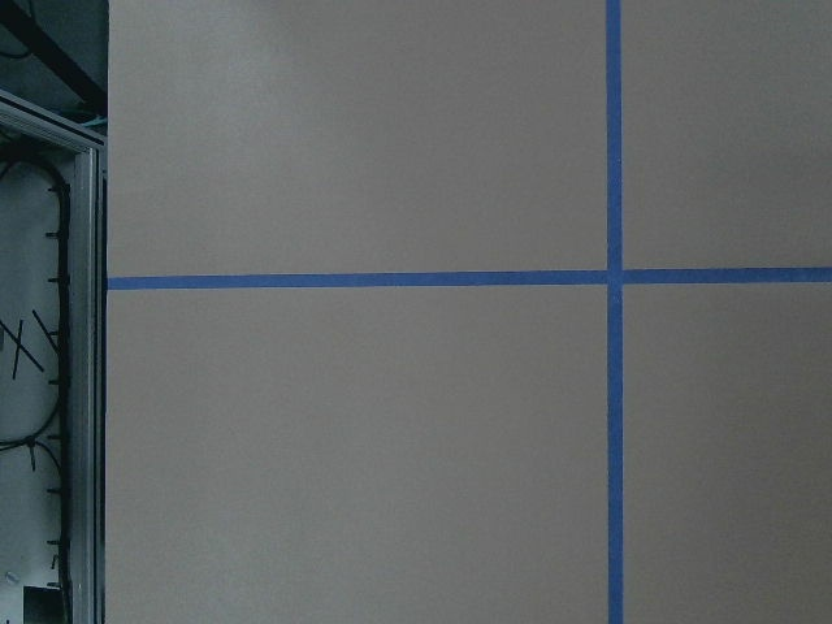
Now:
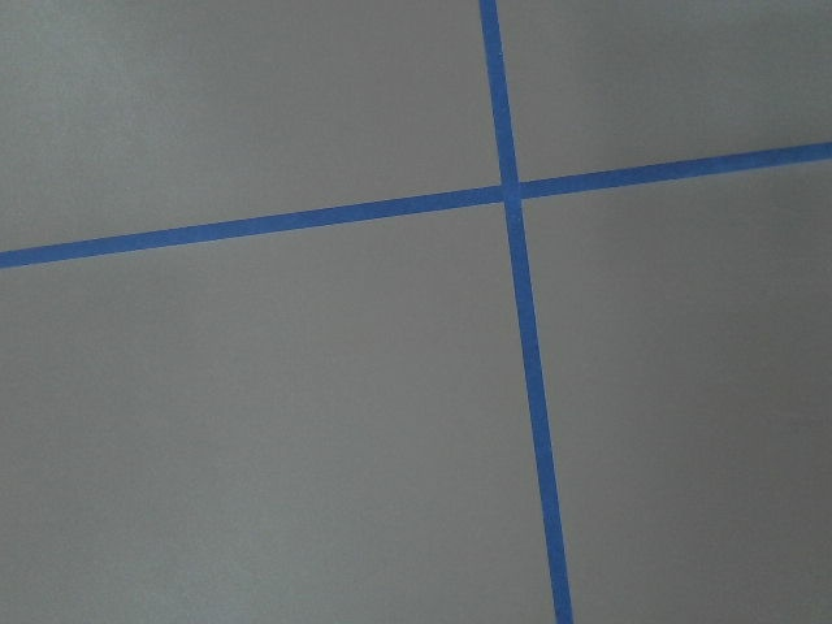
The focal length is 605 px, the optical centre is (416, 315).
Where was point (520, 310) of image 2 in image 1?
[610, 376]
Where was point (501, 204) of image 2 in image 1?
[605, 286]
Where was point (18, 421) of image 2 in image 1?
[199, 408]
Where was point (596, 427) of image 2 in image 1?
[663, 483]
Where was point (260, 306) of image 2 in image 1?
[396, 343]
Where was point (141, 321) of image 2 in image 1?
[301, 343]
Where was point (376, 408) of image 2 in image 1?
[479, 439]
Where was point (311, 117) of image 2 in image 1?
[455, 197]
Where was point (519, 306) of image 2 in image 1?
[609, 372]
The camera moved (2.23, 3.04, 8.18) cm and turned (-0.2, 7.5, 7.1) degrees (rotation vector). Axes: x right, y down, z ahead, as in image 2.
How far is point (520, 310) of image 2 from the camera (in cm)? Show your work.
Same point in image 1: (610, 376)
Lens distortion: small
With the camera's turn undone = (610, 376) rotated by (0.2, -7.5, -7.1) degrees = (532, 353)
Disparity in y = 353 - 310 = 43 px
Pixels from centre = 353 - 315 = 38 px
Depth = (focal length * move down - pixels from centre * move ahead) / disparity = (605 * 3.04 - 38 * 8.18) / 43 = (1839.2 - 310.84) / 43 = 1528.36 / 43 = 35.5 cm
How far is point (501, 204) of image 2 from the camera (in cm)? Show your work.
Same point in image 1: (605, 286)
Lens distortion: small
With the camera's turn undone = (605, 286) rotated by (0.2, -7.5, -7.1) degrees = (516, 267)
Disparity in y = 267 - 204 = 63 px
Pixels from centre = 267 - 315 = -48 px
Depth = (focal length * move down - pixels from centre * move ahead) / disparity = (605 * 3.04 - (-48) * 8.18) / 63 = (1839.2 - (-392.64)) / 63 = 2231.84 / 63 = 35.4 cm
